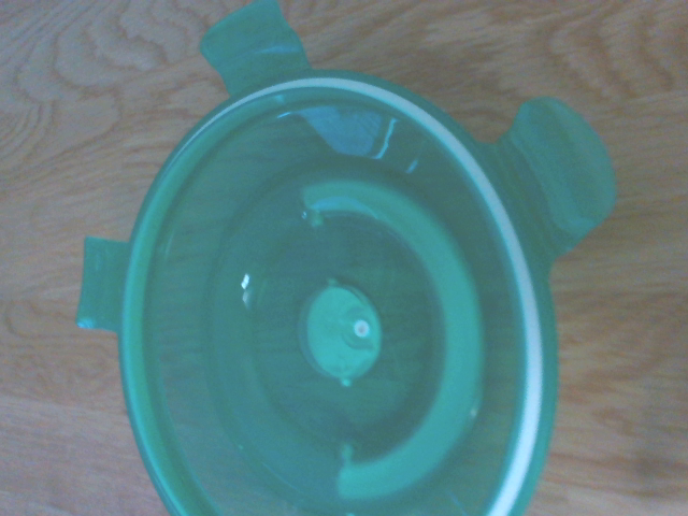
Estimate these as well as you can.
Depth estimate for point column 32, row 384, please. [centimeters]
I'd estimate 35.4 cm.
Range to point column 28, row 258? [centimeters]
It's roughly 36.0 cm from the lens.
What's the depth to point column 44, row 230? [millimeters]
351 mm from the camera.
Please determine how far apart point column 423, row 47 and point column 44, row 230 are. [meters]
roughly 0.236 m
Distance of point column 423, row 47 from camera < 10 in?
yes
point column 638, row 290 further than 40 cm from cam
no
